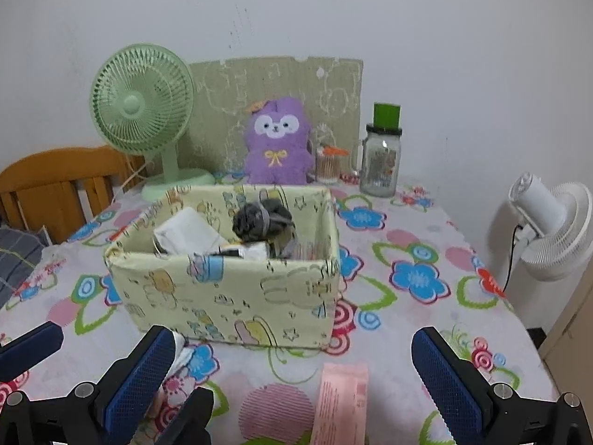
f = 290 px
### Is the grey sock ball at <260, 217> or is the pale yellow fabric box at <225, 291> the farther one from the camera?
For the grey sock ball at <260, 217> versus the pale yellow fabric box at <225, 291>, the deeper object is the grey sock ball.

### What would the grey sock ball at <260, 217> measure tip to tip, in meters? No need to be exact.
Lengthwise, the grey sock ball at <260, 217> comes in at around 0.06m.

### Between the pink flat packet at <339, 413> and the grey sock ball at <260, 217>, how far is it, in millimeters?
Straight-line distance, the grey sock ball at <260, 217> to the pink flat packet at <339, 413>: 193mm.

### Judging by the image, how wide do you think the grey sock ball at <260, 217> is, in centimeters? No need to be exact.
To fit around the grey sock ball at <260, 217>, the fingers should spread 4cm.

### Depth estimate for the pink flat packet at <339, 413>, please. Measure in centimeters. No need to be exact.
In this image, the depth of the pink flat packet at <339, 413> is roughly 19cm.

